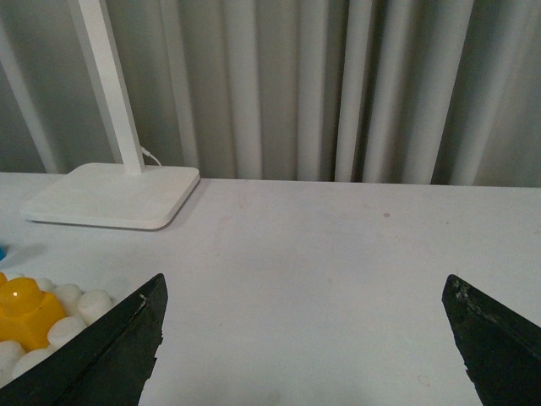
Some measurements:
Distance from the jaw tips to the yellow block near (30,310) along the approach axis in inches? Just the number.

4.3

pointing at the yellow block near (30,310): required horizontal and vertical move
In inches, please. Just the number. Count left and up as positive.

7.8, -5.2

